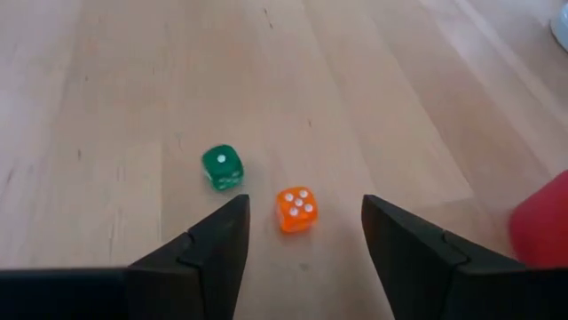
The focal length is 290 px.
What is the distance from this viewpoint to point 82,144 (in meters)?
0.127

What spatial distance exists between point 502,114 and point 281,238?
0.491ft

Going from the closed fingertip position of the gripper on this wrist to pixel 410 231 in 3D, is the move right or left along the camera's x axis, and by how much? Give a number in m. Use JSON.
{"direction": "right", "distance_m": 0.023}

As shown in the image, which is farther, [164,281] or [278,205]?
[278,205]

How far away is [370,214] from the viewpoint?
0.099 m

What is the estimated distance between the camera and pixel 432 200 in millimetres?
132

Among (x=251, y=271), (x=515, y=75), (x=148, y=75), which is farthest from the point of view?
(x=515, y=75)

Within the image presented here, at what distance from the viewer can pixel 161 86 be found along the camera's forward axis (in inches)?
5.89

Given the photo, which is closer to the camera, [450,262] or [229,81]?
[450,262]

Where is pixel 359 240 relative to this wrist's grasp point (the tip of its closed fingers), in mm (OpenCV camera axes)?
(21, 15, 9)

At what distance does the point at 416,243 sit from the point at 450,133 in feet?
0.347

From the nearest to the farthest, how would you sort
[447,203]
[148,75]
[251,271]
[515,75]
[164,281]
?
[164,281] → [251,271] → [447,203] → [148,75] → [515,75]

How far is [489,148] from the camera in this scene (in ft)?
0.498

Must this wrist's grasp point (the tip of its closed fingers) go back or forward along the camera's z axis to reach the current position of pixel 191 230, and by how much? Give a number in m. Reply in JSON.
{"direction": "back", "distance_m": 0.035}

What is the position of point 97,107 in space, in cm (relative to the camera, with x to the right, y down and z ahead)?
(-9.0, -2.5, 13.8)

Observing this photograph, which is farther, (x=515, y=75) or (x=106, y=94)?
(x=515, y=75)

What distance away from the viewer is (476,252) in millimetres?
65

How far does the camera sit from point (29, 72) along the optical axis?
0.145 metres

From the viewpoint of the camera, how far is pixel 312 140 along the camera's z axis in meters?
0.142

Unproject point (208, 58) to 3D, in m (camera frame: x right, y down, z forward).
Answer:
(-0.043, -0.057, 0.164)

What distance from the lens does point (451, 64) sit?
18.6cm

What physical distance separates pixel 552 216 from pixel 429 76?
0.101m

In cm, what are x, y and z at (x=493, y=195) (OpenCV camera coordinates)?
(10.0, 1.7, 13.7)

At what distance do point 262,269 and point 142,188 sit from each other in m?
0.059

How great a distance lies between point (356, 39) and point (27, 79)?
0.186 metres

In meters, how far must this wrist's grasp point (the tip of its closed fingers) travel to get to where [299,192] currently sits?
0.012

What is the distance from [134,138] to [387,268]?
117 millimetres
